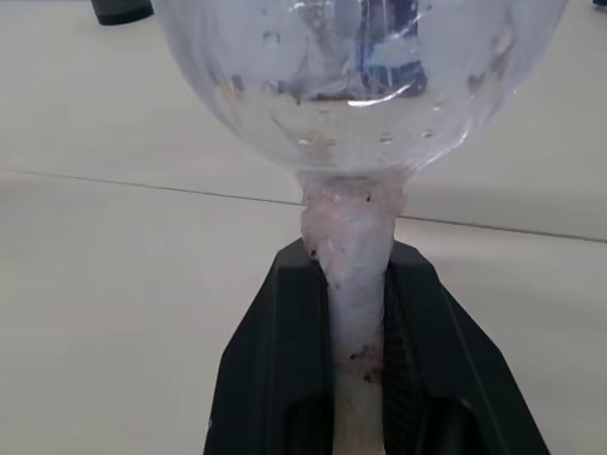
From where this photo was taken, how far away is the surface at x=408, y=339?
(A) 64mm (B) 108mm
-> A
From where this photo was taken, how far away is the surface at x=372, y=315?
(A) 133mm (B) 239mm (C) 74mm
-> C
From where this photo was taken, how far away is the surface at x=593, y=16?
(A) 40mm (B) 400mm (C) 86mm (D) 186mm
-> B
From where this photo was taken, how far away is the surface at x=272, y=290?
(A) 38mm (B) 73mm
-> B
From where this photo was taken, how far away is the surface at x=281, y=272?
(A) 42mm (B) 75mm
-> B
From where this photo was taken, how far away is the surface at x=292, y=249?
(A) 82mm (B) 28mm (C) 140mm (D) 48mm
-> A
